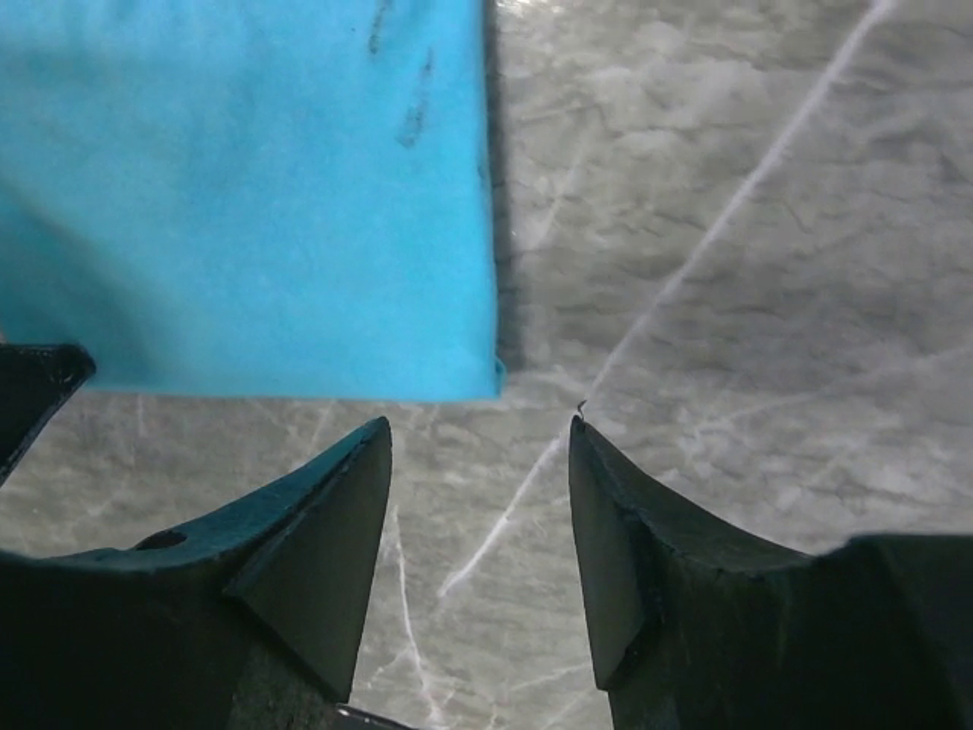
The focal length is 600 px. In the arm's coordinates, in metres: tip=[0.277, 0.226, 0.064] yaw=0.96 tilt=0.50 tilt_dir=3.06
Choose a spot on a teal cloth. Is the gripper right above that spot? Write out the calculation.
Teal cloth: pixel (245, 183)
Where the gripper would land: (526, 353)
Gap right in the image ~ -0.084 m
Gap up in the image ~ 0.052 m
Image right, in the arm's axes = (cos(yaw), sin(yaw)) = (cos(0.96), sin(0.96)) = (0.574, 0.819)
Image up, in the arm's axes = (-sin(yaw), cos(yaw)) = (-0.819, 0.574)
Move = gap right * image right + gap up * image up = -0.084 * (0.574, 0.819) + 0.052 * (-0.819, 0.574) = (-0.091, -0.039) m
New position = tip + move = (0.277, 0.226) + (-0.091, -0.039) = (0.186, 0.187) m
Distance to move = sqrt((-0.091)**2 + (-0.039)**2) = 0.099 m
Lined up (within 0.02 m)? 0.099 >= 0.02, so no
